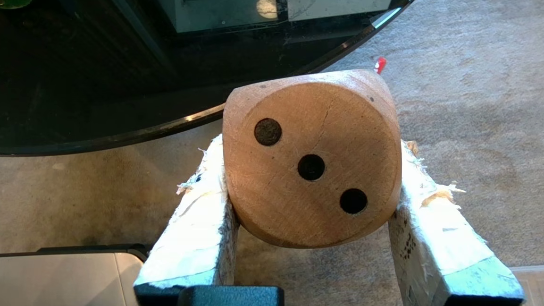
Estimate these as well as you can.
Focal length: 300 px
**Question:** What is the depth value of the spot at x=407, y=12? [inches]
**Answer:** 29.7 in

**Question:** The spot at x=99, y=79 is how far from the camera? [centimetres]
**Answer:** 26.1 cm

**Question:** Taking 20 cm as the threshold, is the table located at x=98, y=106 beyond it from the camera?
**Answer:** yes

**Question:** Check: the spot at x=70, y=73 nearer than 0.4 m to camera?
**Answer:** yes

